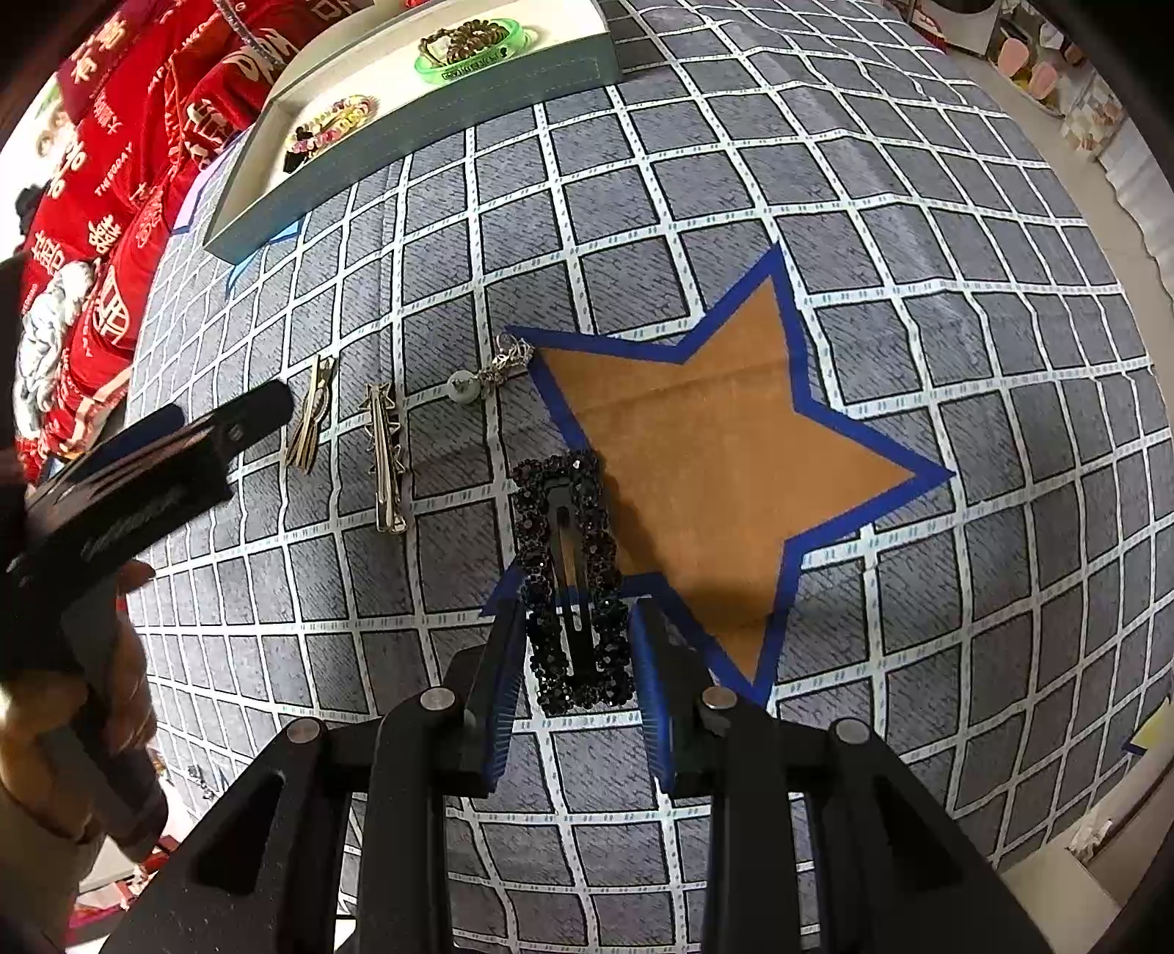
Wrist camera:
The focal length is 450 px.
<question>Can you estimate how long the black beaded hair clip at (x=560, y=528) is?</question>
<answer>7.8 centimeters</answer>
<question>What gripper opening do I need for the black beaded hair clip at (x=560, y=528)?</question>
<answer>2.9 centimeters</answer>
